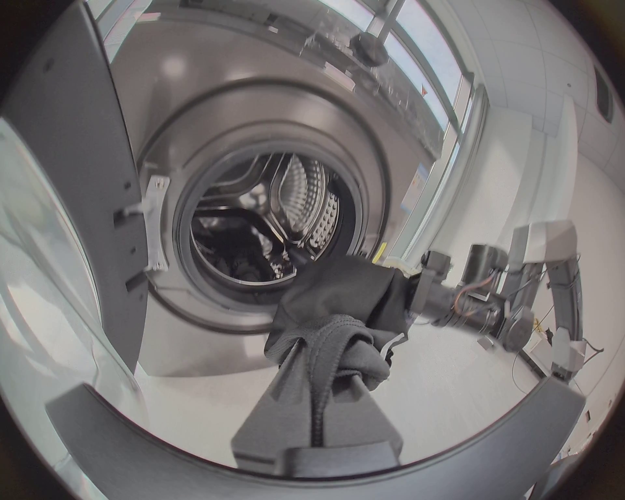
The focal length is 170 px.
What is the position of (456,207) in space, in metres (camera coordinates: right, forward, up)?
(1.794, 1.673, 0.526)

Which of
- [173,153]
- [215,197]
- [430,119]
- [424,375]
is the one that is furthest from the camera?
[424,375]

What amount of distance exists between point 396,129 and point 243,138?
24.7cm

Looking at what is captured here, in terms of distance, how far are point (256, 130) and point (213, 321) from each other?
0.330 m

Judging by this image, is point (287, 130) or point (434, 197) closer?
point (287, 130)

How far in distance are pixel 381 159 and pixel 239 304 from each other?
0.366 metres

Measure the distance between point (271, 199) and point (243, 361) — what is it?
47.9cm

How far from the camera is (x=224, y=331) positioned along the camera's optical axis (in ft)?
1.010

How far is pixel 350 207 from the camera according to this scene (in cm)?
30.9

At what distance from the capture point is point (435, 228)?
173.1 centimetres

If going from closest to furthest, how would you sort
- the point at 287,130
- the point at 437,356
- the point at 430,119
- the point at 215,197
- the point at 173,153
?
1. the point at 173,153
2. the point at 287,130
3. the point at 430,119
4. the point at 215,197
5. the point at 437,356

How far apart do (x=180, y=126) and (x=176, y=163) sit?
0.042 meters

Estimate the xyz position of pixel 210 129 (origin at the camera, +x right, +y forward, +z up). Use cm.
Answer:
(-11.2, 14.5, 13.3)

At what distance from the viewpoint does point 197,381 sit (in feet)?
1.152

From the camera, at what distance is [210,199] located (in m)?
0.423

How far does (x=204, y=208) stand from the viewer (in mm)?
433

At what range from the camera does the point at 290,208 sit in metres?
0.572

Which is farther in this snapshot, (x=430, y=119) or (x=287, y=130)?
(x=430, y=119)

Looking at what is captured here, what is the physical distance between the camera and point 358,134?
0.736 feet

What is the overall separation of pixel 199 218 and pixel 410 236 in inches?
82.39

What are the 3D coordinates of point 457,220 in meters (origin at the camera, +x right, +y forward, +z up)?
(1.806, 1.687, 0.360)

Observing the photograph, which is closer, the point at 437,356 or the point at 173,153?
the point at 173,153

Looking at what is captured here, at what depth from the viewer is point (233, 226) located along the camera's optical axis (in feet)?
1.666
